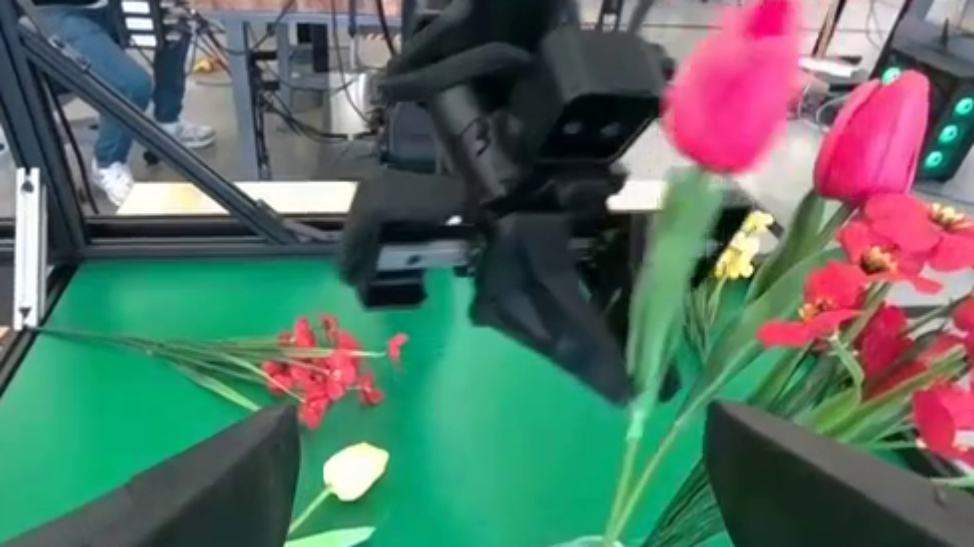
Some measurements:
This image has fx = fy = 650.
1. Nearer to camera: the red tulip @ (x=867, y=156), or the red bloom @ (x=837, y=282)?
The red bloom is the nearer one.
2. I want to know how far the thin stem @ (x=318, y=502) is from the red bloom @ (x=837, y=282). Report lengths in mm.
Roughly 360mm in a straight line.
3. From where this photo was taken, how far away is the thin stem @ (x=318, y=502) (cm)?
I'd estimate 45.5cm.
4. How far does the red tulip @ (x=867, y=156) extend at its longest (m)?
0.043m.
